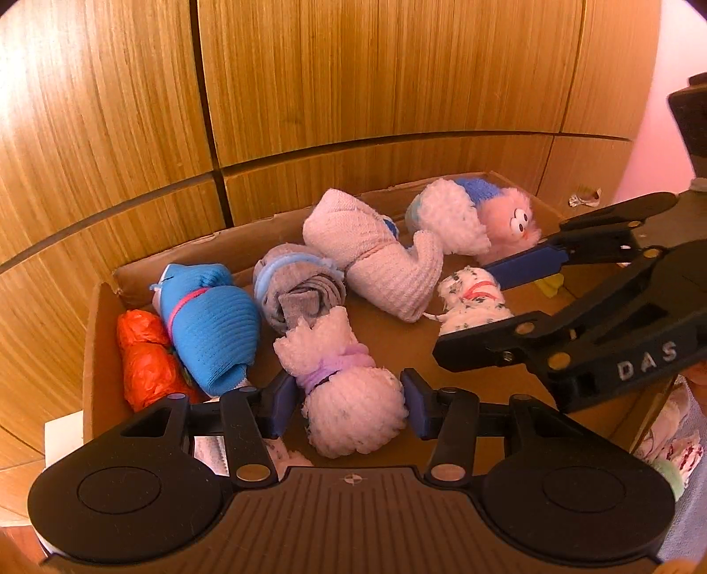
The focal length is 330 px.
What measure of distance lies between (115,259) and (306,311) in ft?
0.431

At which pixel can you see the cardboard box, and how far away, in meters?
(102, 353), 0.132 meters

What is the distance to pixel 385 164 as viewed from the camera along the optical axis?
220 millimetres

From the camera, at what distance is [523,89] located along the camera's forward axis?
0.710ft

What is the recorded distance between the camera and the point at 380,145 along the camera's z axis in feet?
0.678

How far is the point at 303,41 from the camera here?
0.136 m

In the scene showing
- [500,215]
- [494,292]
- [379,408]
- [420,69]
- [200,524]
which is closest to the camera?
[200,524]

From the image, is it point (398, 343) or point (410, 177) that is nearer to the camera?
point (398, 343)

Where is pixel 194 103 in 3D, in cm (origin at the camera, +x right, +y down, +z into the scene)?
(-8.2, -10.2, 13.5)

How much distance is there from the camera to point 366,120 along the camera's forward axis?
0.617 feet

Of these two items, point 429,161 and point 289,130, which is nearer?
point 289,130

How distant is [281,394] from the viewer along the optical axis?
113 mm

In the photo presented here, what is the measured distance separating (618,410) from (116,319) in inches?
11.97

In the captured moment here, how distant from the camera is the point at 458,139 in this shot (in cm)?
23.1

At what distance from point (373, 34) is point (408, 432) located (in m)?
0.217

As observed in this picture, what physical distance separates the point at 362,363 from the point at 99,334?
0.453 feet

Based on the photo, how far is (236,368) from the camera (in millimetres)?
142

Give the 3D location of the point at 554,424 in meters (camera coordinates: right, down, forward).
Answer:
(0.057, 0.035, 0.078)
